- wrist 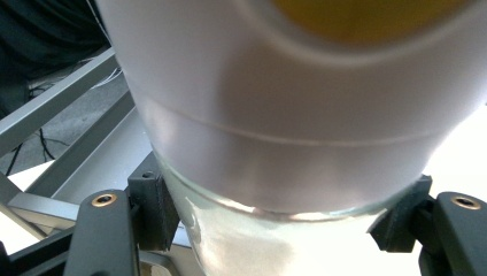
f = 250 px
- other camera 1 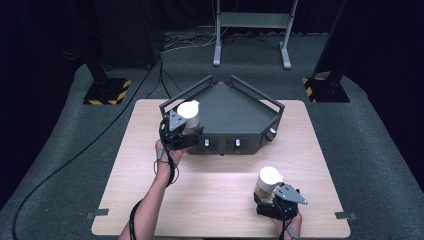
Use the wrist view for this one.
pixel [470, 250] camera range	2 inches
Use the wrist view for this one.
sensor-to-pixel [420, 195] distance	3 inches
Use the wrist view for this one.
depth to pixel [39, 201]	6 inches
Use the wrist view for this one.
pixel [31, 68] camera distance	72 inches
